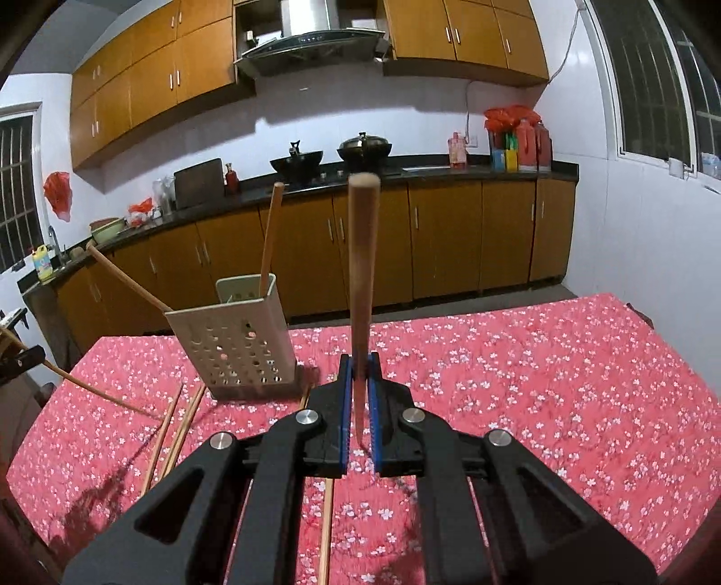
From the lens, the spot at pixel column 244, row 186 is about 5.7 feet away.
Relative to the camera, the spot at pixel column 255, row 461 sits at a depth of 0.2 feet.
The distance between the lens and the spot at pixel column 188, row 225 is 4.3 feet.
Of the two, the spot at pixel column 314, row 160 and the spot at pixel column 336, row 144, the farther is the spot at pixel column 336, row 144.
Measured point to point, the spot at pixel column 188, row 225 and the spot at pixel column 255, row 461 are 5.2 feet apart.
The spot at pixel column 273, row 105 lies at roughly 5.0 feet from the camera.
